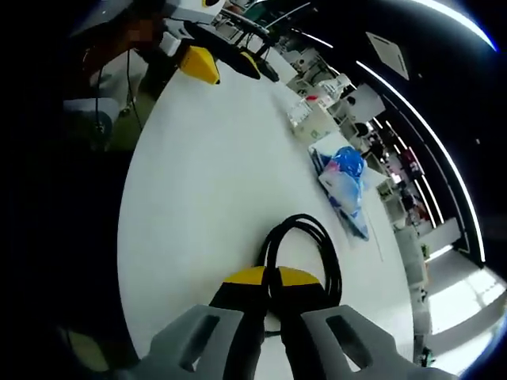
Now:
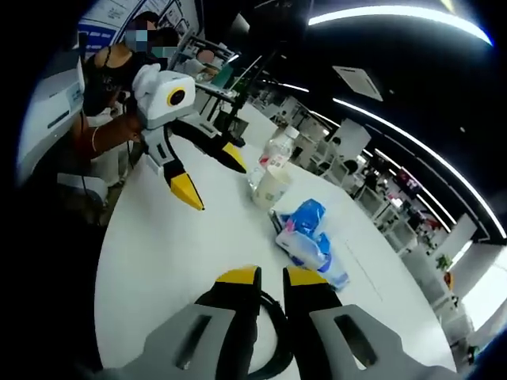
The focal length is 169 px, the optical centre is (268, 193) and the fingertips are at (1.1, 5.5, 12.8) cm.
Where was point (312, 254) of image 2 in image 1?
[352, 197]
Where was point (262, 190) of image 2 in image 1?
[308, 125]
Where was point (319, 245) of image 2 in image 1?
[359, 191]
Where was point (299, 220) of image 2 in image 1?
[343, 163]
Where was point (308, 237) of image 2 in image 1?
[354, 180]
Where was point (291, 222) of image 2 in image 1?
[335, 162]
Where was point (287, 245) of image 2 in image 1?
[330, 185]
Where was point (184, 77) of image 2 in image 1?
out of view
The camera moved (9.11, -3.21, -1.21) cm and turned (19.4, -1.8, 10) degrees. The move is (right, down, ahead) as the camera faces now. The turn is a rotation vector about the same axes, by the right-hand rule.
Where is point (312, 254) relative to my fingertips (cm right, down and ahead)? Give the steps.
Match in image 1: (352, 197)
Lens distortion: too large to triangulate
Estimated depth ≈ 27.6 cm
Right of the camera ≈ 7.8 cm
Down from the camera ≈ 10.7 cm
Offset = (right, down, depth) − fingertips = (7.8, 10.7, 27.6) − (1.1, 5.5, 12.8) = (6.7, 5.2, 14.8) cm
Between the fingers? no
